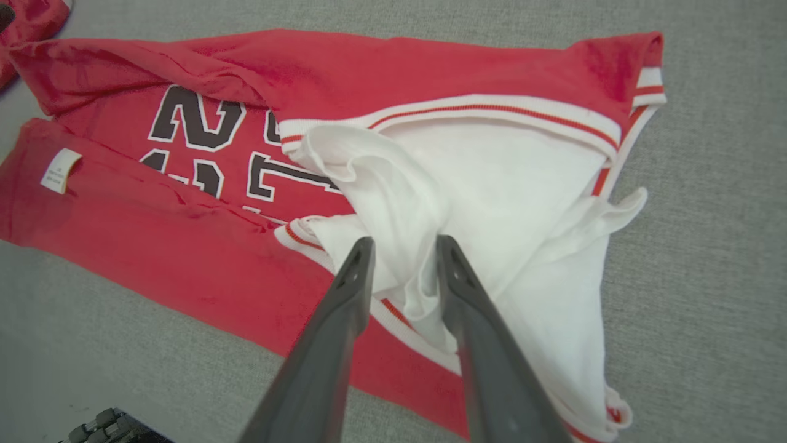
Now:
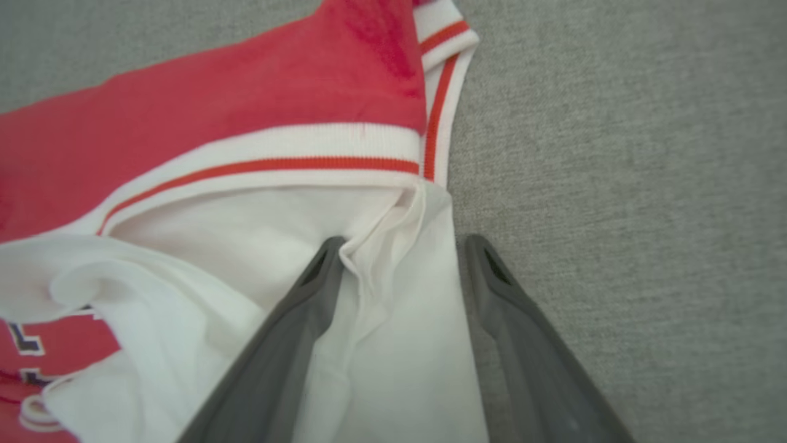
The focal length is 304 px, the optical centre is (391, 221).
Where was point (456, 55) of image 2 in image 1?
[646, 106]
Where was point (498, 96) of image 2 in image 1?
[665, 144]
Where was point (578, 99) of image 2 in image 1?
[719, 165]
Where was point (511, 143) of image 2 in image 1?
[665, 176]
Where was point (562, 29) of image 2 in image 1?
[721, 118]
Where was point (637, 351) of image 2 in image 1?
[709, 337]
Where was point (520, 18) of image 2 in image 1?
[695, 100]
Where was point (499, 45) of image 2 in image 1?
[675, 113]
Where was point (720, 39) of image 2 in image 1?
out of view
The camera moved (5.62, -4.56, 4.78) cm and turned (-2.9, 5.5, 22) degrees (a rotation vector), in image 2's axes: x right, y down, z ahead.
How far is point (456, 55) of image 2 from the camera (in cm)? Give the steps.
Match in image 1: (646, 106)
Lens distortion: too large to triangulate
Depth ~ 9.8 cm
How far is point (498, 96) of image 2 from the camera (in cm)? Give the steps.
Match in image 1: (665, 144)
Lens distortion: too large to triangulate
Depth ~ 9.7 cm
